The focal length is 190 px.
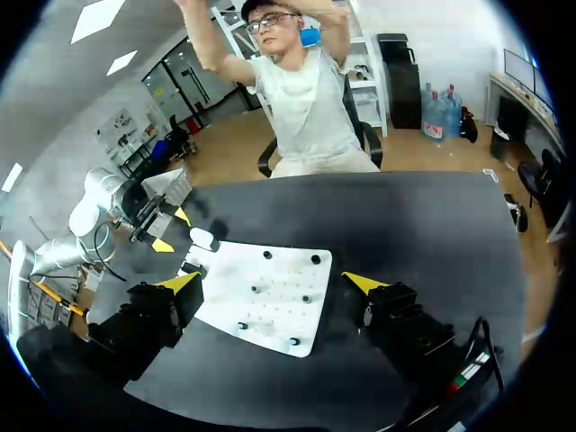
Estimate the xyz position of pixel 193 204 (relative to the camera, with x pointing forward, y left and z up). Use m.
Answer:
(0.524, 0.246, 0.016)

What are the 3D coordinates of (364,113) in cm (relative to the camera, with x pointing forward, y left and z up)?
(163.7, -88.7, 99.1)

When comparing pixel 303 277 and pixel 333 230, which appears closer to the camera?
pixel 303 277

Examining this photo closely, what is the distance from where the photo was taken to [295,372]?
177 mm

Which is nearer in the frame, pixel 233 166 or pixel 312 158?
pixel 312 158

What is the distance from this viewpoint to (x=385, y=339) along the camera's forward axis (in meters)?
0.05

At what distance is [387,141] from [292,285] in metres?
1.81

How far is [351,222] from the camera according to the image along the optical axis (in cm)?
29.9

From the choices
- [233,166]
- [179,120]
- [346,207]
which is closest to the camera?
[346,207]

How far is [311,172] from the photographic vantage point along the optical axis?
771 millimetres

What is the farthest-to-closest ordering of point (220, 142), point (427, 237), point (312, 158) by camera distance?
point (220, 142), point (312, 158), point (427, 237)

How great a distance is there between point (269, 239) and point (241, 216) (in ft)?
0.33

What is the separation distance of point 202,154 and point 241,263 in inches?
122.54

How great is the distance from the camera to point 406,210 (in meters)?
0.27

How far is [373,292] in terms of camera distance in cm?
7.0

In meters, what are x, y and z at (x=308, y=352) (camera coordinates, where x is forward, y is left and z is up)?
(0.189, -0.038, -0.179)

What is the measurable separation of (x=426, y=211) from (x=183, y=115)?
525.3 cm

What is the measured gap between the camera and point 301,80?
0.54 metres

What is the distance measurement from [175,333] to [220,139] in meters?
3.45

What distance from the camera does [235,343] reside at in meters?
0.23

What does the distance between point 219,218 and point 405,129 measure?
2066 millimetres

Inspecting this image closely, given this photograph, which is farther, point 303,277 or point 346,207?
point 346,207

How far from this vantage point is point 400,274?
0.21 m
